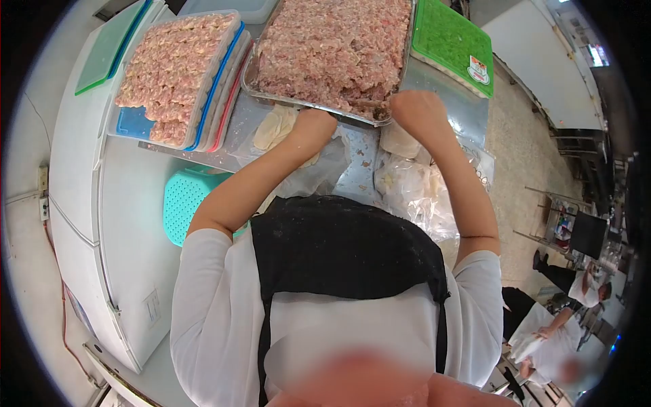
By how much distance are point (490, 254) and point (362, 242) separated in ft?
0.707

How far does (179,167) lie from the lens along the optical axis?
70.6 centimetres

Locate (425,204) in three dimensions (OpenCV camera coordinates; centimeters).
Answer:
(22.4, -0.3, 42.3)

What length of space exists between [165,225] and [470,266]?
3.295ft

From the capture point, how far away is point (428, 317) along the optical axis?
0.587ft

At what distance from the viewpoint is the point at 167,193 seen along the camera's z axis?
0.688 meters

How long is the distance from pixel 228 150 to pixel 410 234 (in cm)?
43.0

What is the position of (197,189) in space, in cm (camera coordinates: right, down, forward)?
(-48.2, -6.4, 69.1)

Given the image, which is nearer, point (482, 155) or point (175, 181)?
point (482, 155)

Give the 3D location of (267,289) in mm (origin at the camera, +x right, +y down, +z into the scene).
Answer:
(-54, 80, 185)

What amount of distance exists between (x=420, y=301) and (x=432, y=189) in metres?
0.315

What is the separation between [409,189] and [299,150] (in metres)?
0.244

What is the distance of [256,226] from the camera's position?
0.236m

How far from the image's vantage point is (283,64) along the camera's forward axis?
1.143 feet

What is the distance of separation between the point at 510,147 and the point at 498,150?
0.594 feet

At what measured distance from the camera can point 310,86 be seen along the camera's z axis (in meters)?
0.399

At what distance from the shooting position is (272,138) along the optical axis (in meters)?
0.400

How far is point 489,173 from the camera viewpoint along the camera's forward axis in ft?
1.275

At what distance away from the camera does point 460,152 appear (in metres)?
0.257
